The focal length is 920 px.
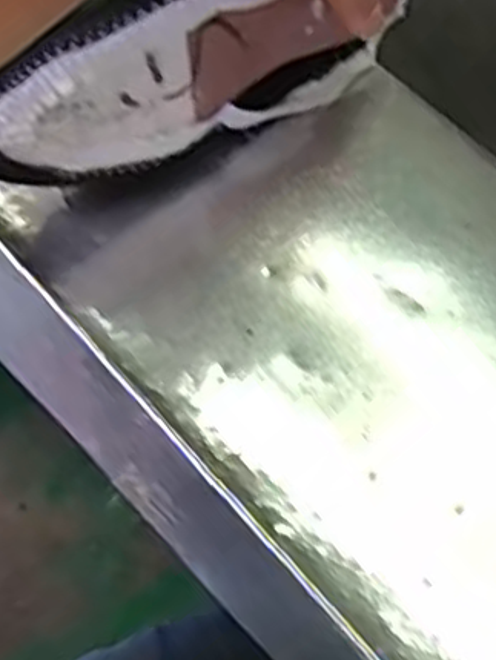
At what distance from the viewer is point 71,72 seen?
0.407m

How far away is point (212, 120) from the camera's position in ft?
1.484

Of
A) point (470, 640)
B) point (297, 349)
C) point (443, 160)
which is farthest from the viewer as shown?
point (443, 160)

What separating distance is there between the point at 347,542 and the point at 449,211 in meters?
0.179

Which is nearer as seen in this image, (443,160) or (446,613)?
(446,613)

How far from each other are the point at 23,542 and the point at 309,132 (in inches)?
29.59

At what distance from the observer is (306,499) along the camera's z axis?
1.189 ft

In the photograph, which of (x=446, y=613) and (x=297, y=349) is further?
(x=297, y=349)

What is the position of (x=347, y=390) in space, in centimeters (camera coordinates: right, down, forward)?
(4.3, 2.6, 39.3)

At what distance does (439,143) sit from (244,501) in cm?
22.2

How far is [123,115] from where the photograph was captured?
430mm

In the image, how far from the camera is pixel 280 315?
416mm

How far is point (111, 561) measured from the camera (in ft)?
3.553

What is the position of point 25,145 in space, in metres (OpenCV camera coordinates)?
(-0.091, -0.076, 0.421)

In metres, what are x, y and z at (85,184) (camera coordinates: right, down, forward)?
(-0.073, -0.066, 0.461)

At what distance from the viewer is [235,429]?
38.7 cm

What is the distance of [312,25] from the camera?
47.5cm

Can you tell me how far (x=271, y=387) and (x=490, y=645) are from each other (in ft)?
0.465

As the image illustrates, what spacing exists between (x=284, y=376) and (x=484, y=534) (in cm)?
10.9

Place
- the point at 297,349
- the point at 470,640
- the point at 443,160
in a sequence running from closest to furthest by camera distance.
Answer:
1. the point at 470,640
2. the point at 297,349
3. the point at 443,160

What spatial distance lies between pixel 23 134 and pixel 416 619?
0.843ft

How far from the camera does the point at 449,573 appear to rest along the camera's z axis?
343mm
